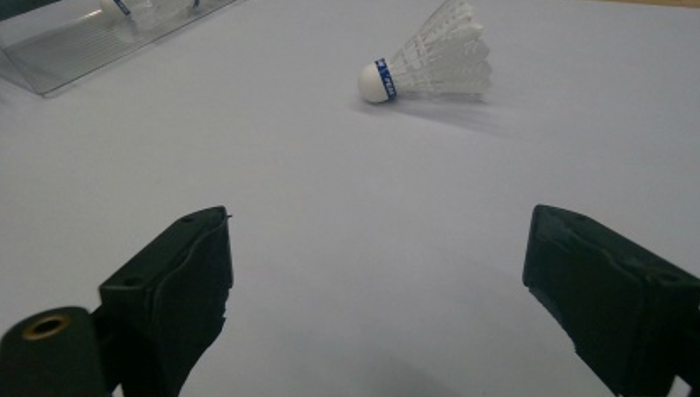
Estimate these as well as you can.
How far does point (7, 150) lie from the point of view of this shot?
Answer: It's roughly 253 millimetres from the lens.
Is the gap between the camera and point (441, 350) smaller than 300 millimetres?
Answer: Yes.
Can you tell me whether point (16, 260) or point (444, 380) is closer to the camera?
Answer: Point (444, 380) is nearer the lens.
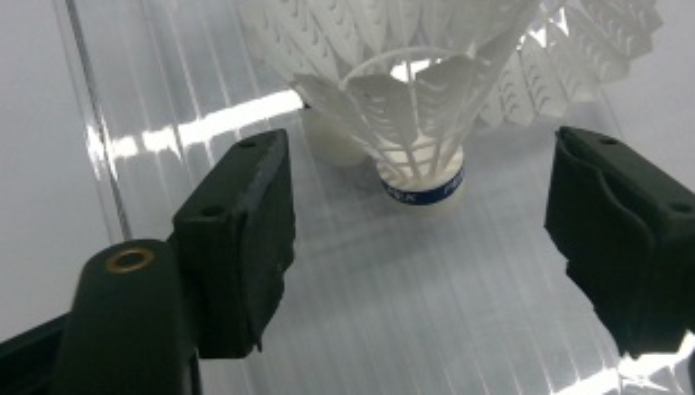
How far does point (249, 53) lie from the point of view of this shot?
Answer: It's roughly 176 millimetres from the lens.
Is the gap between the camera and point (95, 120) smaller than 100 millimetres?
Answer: No.
